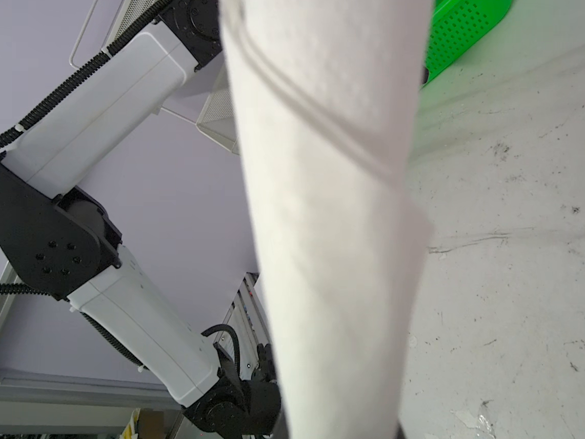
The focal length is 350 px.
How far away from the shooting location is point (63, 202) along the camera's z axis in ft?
1.189

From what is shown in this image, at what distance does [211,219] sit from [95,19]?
389 mm

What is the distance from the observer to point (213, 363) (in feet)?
1.526

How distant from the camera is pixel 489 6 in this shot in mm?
371

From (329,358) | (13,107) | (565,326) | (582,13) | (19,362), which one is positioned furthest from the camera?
(19,362)

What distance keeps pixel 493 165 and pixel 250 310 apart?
55.0 cm

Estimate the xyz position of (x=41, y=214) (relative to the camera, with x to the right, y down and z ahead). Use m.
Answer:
(-0.218, -0.007, 0.335)

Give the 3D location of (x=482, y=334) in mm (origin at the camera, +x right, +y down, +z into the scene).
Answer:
(179, 100, 317)

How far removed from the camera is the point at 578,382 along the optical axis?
0.806 ft

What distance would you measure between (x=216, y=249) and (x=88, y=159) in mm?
467

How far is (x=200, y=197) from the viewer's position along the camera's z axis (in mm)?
742

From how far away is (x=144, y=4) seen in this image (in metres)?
0.550

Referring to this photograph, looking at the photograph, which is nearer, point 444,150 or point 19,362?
point 444,150

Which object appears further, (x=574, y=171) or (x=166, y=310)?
(x=166, y=310)

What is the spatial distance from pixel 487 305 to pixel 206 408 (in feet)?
1.160

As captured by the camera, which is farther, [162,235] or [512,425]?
[162,235]

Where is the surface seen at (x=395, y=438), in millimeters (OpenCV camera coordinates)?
(20, 38, 68)

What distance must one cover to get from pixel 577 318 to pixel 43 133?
470 mm

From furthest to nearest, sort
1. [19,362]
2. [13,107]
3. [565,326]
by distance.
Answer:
1. [19,362]
2. [13,107]
3. [565,326]

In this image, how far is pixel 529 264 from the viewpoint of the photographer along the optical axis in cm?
29.3

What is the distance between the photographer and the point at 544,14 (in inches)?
13.29

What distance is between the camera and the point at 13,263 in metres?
0.345

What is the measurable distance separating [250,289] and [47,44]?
0.537 m
